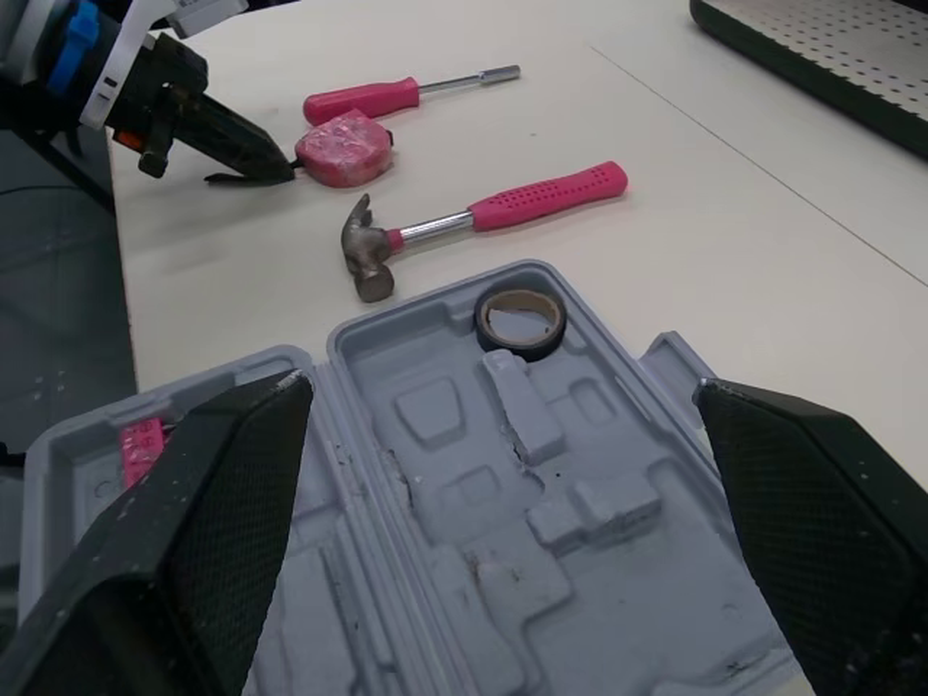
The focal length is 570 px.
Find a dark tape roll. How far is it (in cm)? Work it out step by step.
Location: (540, 347)
Endpoints: (475, 311), (562, 333)
Size in the image = √((562 - 475)² + (333 - 311)²) = 90 px
Physical size ≈ 4.3 cm
Distance = focal length · physical size / size in the image = 570 · 4.3 / 90 = 27.2 cm
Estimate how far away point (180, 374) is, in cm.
27.7
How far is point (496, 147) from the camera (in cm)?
38.5
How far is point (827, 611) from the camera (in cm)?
6.8
